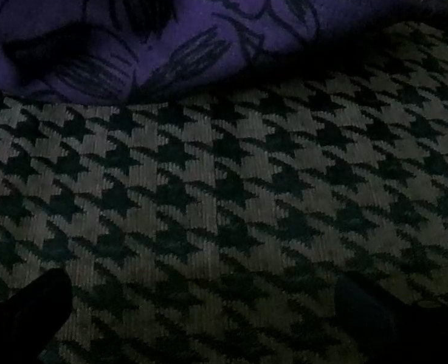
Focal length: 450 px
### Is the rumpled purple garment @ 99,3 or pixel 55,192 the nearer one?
the rumpled purple garment @ 99,3

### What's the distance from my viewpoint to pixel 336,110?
around 20.9 centimeters

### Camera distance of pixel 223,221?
around 18.0 centimeters

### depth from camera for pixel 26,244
around 17.3 centimeters

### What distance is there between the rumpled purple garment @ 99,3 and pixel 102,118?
around 6.2 centimeters

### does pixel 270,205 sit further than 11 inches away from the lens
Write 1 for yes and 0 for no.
0

